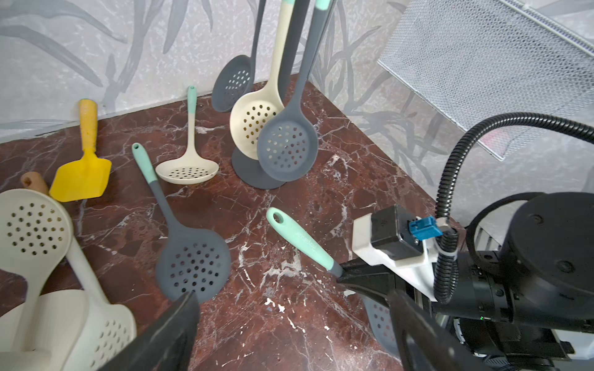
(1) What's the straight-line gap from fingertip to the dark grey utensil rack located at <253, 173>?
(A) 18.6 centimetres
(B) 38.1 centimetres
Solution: B
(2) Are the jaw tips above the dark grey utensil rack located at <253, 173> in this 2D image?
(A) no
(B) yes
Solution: A
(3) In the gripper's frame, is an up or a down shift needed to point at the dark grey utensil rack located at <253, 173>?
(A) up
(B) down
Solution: B
